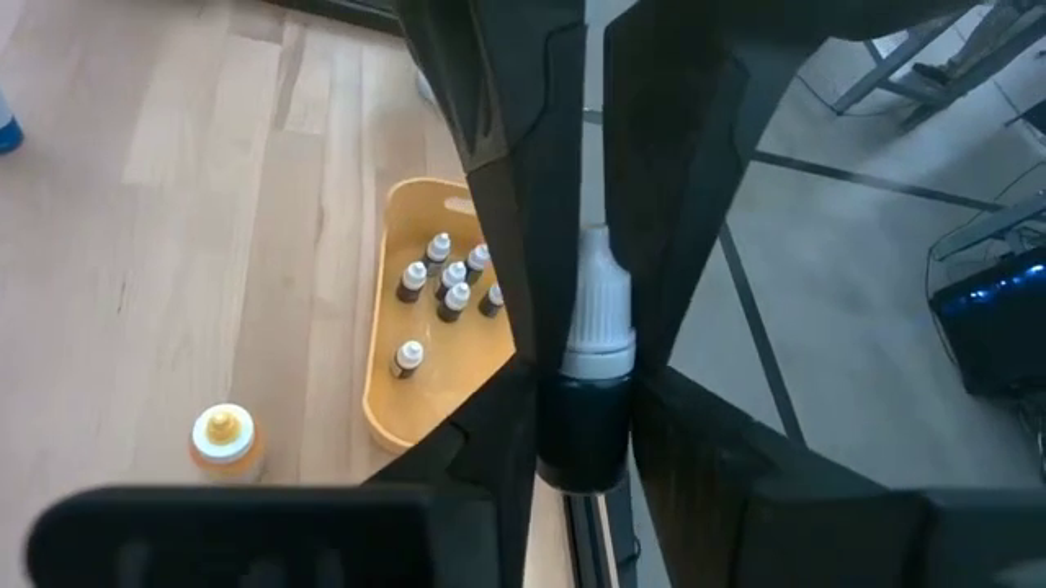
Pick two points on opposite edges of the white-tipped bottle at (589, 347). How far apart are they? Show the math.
Physical size ≈ 4.9 cm
Endpoints: (577, 493), (599, 227)
Apparent size = √((599 - 577)² + (493 - 227)²) = 267 px
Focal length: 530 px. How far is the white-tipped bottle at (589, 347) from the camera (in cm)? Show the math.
Distance from the camera = focal length · physical size / apparent size = 530 · 4.9 / 267 = 9.7 cm
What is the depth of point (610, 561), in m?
0.39
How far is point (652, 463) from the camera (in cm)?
8.5
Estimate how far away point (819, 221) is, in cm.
226.0
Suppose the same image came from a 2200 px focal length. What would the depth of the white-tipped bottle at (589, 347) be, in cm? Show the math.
Distance from the camera = focal length · physical size / apparent size = 2200 · 4.9 / 267 = 40.4 cm
